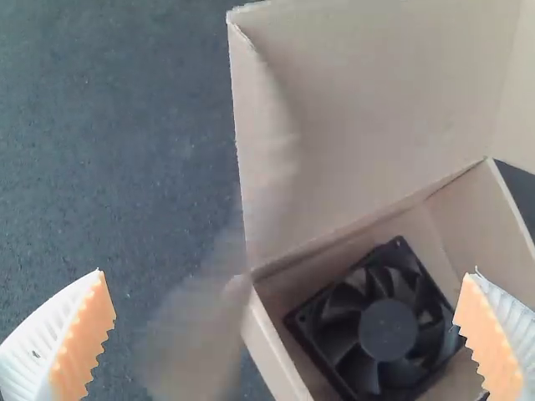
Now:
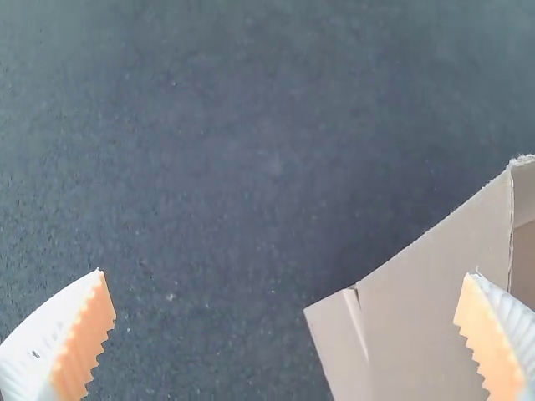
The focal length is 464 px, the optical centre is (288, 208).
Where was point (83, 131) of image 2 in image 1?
[7, 139]
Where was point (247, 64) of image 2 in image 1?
[155, 52]
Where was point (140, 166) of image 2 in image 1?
[59, 166]
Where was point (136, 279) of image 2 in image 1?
[63, 277]
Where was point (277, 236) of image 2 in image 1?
[192, 220]
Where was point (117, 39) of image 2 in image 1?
[35, 45]
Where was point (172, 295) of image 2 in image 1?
hidden
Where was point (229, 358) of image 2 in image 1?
[156, 347]
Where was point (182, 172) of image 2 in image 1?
[97, 167]
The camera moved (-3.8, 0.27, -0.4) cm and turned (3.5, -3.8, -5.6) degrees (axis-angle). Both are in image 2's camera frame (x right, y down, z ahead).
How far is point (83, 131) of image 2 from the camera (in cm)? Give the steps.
In image 1: (7, 139)
Lens distortion: too large to triangulate
Estimated depth ≈ 30.6 cm
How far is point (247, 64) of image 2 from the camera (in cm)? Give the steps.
In image 1: (155, 52)
Lens distortion: too large to triangulate
Estimated depth ≈ 35.3 cm
